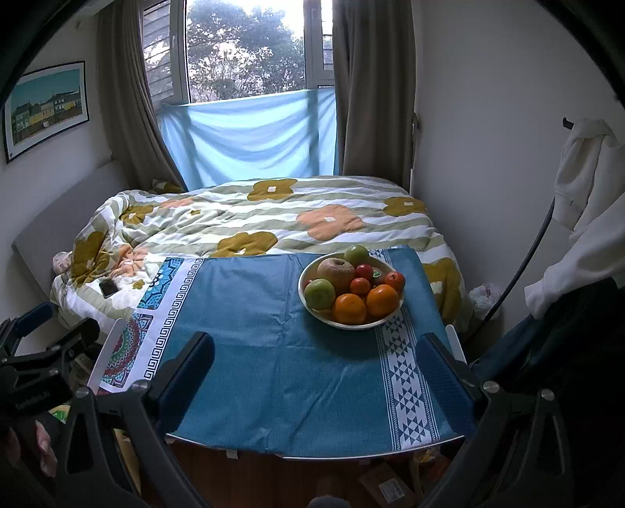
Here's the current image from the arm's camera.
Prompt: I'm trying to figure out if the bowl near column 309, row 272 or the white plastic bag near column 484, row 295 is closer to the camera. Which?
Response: The bowl.

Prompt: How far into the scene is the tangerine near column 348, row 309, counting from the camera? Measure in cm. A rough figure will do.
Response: 38 cm.

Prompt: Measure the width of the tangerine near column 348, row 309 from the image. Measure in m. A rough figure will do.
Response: 0.06 m.

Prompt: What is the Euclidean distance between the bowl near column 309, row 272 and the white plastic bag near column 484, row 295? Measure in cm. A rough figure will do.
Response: 76 cm.

